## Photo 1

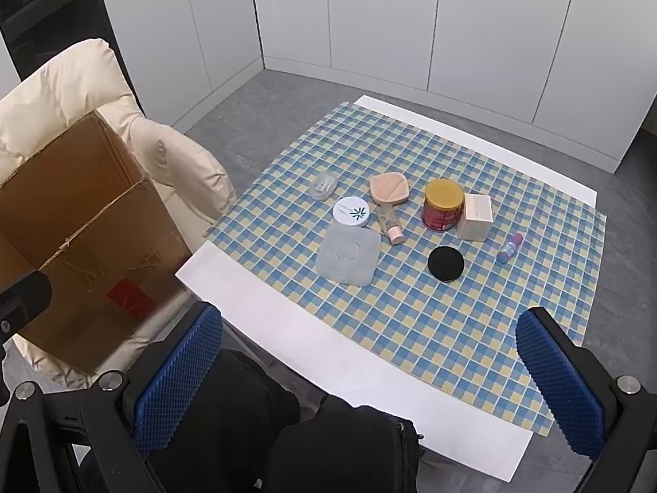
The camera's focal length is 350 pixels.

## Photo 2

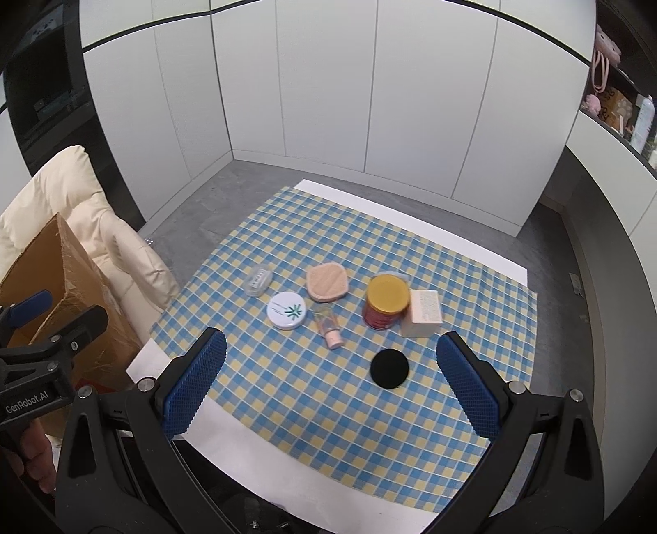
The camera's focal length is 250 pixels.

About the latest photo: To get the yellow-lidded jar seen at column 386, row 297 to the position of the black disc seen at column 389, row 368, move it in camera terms 0.01 meters to the right, 0.09 meters down and 0.01 meters back.
